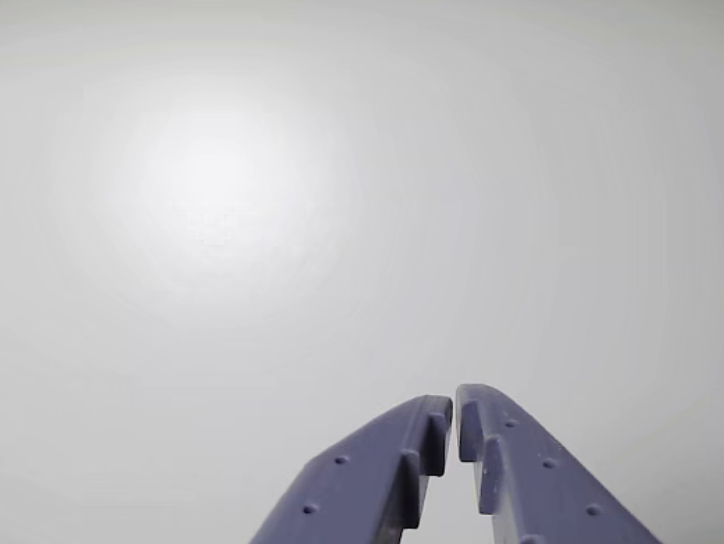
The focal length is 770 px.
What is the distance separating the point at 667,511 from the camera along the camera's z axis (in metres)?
0.29

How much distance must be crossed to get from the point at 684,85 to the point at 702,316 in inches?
4.10

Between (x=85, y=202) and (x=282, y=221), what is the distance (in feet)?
0.30

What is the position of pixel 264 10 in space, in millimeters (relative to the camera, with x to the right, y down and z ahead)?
(-44, -115, 318)

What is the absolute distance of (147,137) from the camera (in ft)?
1.03

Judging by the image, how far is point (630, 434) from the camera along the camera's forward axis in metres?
0.29

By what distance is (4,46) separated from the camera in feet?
1.06

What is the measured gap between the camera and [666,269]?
0.987ft

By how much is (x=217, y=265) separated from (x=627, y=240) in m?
0.17

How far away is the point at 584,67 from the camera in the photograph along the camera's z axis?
311mm

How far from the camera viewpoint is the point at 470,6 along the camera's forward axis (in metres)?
0.32

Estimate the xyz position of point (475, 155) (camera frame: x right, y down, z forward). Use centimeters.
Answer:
(4.6, -4.8, 30.8)

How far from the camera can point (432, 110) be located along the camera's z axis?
1.019ft

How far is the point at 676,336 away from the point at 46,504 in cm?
28.6

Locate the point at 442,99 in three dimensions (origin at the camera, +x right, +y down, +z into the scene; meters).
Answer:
(0.033, -0.072, 0.311)

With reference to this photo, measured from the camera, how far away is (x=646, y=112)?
1.011ft

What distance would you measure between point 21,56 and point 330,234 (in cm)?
18.0

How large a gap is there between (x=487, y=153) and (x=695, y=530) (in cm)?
18.9
